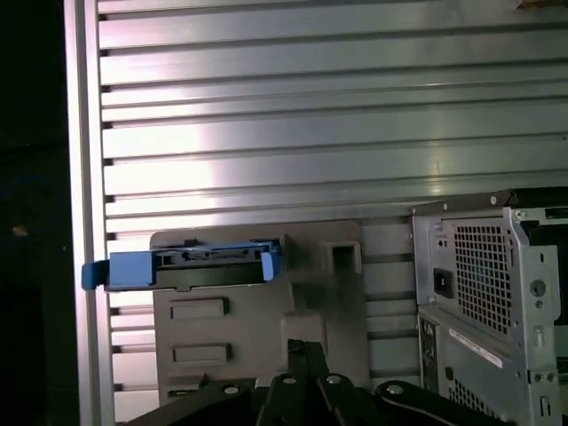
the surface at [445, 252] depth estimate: 31.7 centimeters.
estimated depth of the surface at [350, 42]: 37.4 centimeters.
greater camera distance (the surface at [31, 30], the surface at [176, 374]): The surface at [31, 30].
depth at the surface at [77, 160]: 37.2 centimeters.
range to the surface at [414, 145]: 37.2 centimeters.
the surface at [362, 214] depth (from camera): 36.9 centimeters.
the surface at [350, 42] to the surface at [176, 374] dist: 39.2 centimeters.
